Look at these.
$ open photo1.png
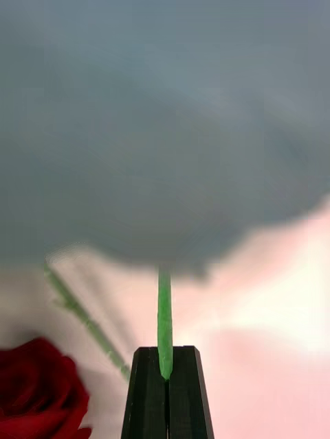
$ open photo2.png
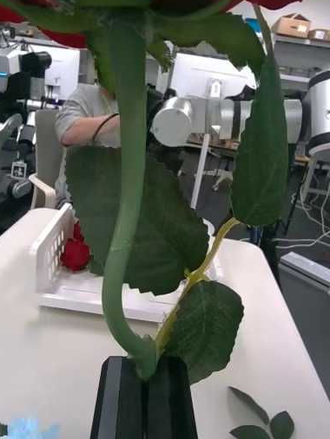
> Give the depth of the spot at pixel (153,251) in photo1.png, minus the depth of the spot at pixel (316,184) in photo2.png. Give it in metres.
-4.271
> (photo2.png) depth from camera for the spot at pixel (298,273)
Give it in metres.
2.414
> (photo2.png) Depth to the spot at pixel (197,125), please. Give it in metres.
0.617
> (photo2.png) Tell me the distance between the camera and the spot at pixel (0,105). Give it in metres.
2.108
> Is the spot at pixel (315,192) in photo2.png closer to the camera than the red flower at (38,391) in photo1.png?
no
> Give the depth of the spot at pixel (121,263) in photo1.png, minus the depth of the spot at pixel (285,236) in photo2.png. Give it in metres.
-2.933
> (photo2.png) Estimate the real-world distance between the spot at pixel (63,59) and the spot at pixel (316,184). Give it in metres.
3.369
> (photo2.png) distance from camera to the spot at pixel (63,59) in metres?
2.782
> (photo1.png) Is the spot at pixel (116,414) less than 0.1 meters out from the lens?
no
